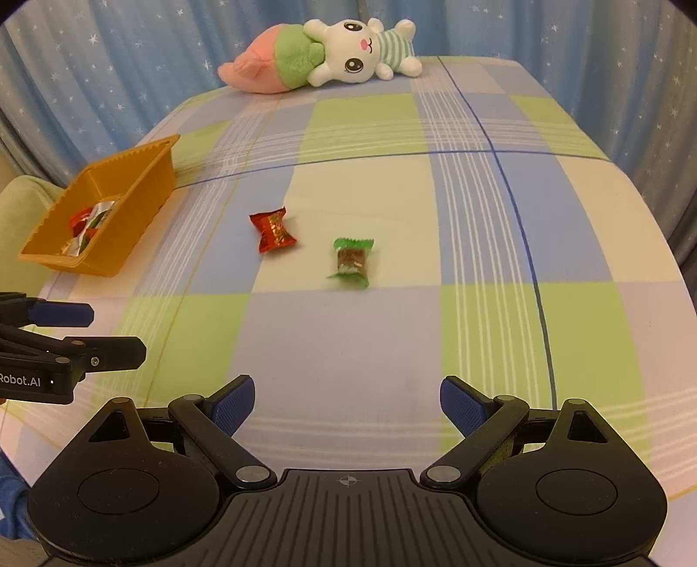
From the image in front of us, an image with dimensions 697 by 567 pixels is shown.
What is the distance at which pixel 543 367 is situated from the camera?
0.592 ft

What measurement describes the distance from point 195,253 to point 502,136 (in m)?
0.36

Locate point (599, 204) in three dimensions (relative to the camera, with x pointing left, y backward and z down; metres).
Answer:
(-0.249, -0.240, -0.096)

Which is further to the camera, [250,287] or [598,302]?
[250,287]

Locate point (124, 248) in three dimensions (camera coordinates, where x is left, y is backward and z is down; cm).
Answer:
(26.0, -31.3, -6.2)

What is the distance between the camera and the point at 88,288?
0.31m

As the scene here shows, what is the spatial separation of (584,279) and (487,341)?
0.337 ft

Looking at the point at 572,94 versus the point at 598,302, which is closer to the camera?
the point at 598,302

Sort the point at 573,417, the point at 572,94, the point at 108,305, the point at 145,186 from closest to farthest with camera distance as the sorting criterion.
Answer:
the point at 573,417 → the point at 108,305 → the point at 145,186 → the point at 572,94

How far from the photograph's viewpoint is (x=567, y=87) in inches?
22.37

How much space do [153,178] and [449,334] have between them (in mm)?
367

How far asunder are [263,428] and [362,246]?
0.489ft

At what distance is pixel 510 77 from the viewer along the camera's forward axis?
421 millimetres

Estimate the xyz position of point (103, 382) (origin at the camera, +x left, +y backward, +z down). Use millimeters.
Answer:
(228, -235, 75)

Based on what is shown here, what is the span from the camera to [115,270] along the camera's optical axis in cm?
30.8

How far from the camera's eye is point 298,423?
0.634ft

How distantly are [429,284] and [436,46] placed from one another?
0.67 m

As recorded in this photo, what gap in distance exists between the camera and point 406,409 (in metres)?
0.19

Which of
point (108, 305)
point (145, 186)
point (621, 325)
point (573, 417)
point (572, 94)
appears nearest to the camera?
point (573, 417)

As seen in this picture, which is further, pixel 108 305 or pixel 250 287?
pixel 108 305

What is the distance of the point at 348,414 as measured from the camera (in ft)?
0.63

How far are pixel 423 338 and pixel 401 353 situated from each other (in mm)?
18

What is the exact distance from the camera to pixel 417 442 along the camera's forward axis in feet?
0.57
